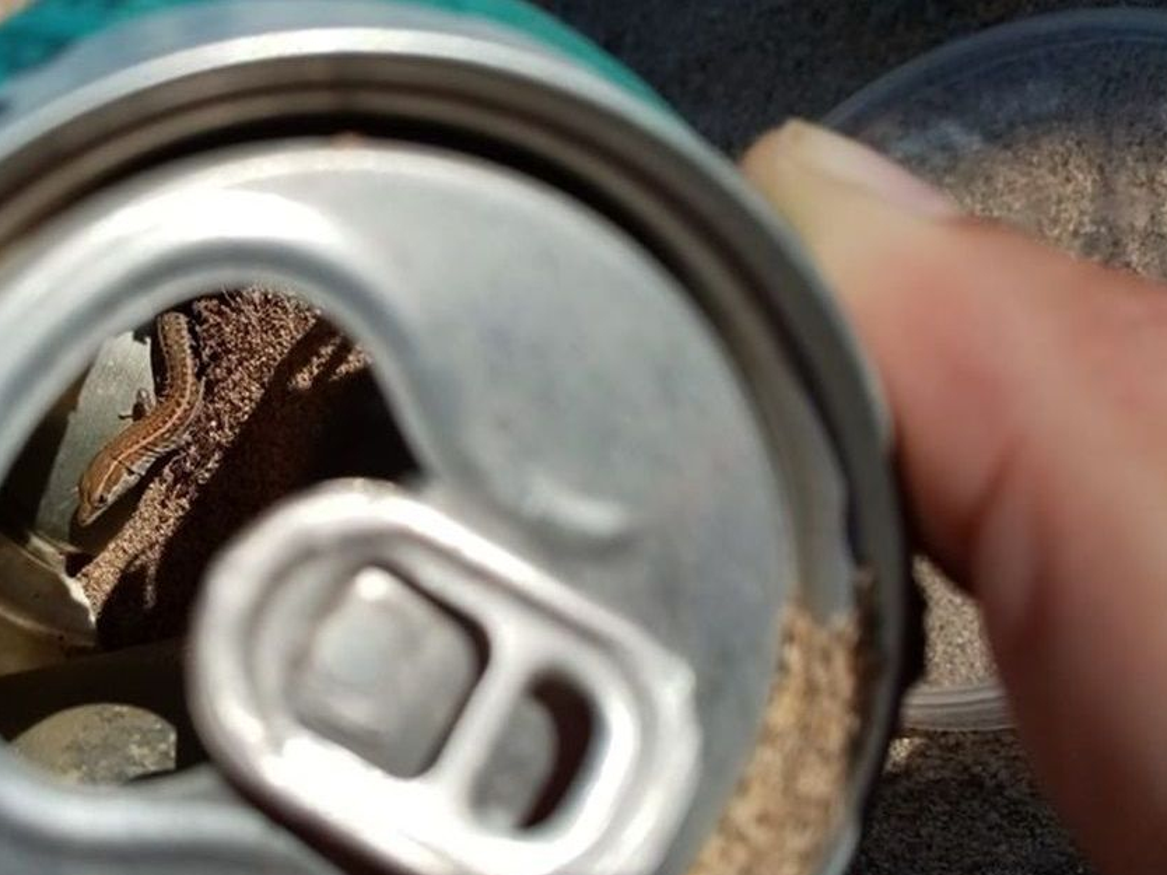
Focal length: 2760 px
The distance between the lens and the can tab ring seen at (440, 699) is 12.8 centimeters.
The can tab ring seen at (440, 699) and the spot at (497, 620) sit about 0.5 centimeters from each other.
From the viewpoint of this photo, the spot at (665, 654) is 12.7 centimeters away.
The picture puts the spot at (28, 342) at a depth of 12.4 centimeters.
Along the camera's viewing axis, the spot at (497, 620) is 12.6 centimeters out.
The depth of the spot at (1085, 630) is 14.1 centimeters.
